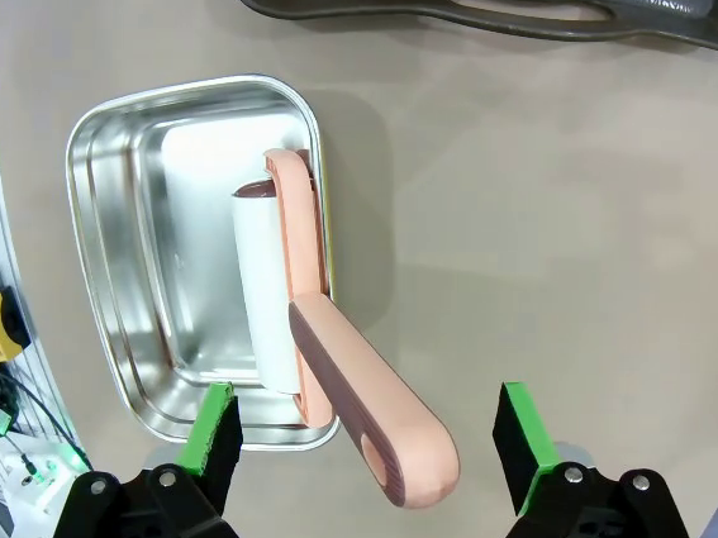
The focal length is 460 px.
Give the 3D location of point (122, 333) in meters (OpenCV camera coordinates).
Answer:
(-0.131, 0.035, 0.230)

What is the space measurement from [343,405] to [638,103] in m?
0.22

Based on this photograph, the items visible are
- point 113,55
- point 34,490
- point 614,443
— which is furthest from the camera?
point 34,490

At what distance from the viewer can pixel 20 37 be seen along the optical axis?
0.22 metres

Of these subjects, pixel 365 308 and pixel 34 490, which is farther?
pixel 34 490

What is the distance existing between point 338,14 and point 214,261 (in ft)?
0.50

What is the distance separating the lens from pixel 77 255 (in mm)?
266

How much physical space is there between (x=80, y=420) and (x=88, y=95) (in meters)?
0.25

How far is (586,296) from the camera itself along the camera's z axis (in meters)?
0.25

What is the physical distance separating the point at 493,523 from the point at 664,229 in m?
0.26

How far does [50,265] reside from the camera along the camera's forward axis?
0.27m

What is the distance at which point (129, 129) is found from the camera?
0.721 ft

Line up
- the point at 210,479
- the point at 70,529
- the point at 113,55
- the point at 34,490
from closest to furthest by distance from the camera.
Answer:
the point at 70,529 < the point at 210,479 < the point at 113,55 < the point at 34,490

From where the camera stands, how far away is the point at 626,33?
0.17m

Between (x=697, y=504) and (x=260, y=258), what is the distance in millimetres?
438

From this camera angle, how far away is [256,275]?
210mm

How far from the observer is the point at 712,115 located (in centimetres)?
20.5

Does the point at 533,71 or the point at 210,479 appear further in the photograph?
the point at 533,71

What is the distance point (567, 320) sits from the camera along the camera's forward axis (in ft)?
0.84

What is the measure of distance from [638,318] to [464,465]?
15.6 centimetres

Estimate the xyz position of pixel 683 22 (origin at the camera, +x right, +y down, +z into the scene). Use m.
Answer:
(0.173, -0.136, 0.178)

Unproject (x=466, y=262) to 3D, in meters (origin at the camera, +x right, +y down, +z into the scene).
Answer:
(0.059, -0.004, 0.249)
